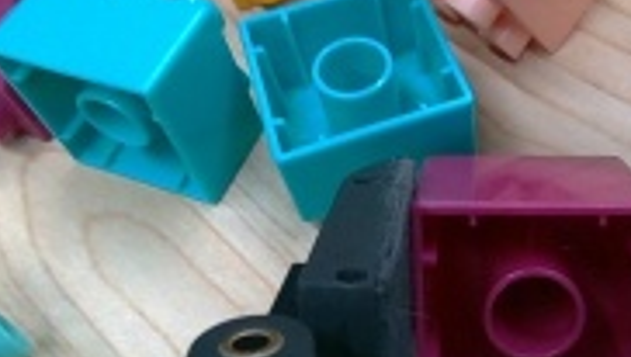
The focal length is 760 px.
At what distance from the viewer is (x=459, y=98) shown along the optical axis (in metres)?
0.10

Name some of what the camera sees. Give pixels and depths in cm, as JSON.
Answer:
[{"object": "magenta block", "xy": [535, 296], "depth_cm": 9.3}]

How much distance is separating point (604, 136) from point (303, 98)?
56 mm

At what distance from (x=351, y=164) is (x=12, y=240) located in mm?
69

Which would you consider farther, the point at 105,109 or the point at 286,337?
the point at 105,109

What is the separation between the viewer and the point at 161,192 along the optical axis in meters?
0.15

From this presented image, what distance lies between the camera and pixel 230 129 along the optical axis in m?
0.14

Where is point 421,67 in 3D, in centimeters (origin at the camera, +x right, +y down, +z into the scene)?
(2.0, -2.0, 13.7)

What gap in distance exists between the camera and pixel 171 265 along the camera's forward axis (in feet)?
0.45

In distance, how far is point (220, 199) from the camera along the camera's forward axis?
0.14 metres

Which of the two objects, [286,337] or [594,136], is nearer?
[286,337]

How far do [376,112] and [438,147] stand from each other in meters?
0.01

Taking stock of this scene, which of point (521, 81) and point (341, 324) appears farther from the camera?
point (521, 81)

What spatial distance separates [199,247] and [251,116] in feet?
0.09

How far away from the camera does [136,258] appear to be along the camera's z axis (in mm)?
140

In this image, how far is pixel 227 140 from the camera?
14.0 cm

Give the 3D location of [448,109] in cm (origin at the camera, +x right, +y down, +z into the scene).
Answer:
(1.8, -0.9, 9.8)

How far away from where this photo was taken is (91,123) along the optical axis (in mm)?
139
